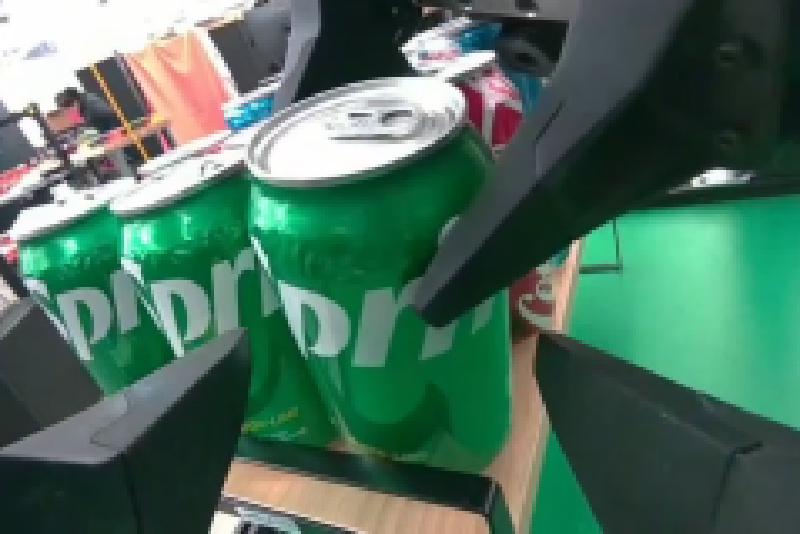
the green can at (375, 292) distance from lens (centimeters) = 12
